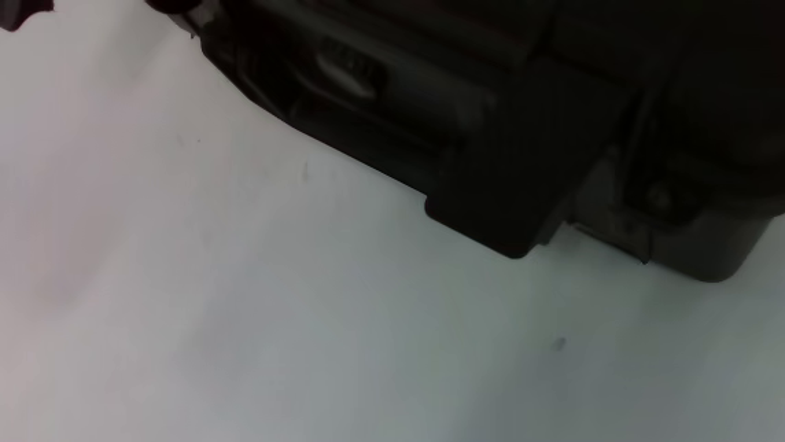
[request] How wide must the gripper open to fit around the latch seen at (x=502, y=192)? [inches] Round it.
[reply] 1 in
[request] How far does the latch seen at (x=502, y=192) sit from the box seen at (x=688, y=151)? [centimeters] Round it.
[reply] 5 cm
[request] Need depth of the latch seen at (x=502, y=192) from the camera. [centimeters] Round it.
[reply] 18 cm
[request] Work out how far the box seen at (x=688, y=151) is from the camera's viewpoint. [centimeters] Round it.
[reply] 19 cm
